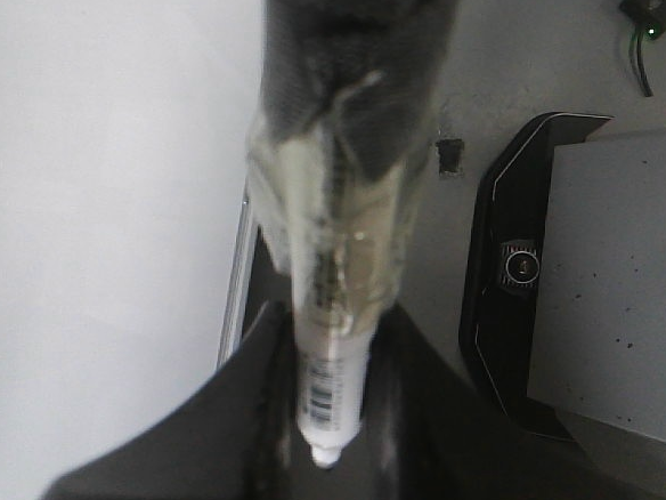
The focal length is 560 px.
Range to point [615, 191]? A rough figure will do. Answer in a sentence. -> I'd say 670 millimetres.
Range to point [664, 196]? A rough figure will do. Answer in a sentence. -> I'd say 584 millimetres.
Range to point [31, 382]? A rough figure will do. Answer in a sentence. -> I'd say 310 millimetres.
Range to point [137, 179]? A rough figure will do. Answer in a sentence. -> I'd say 340 millimetres.
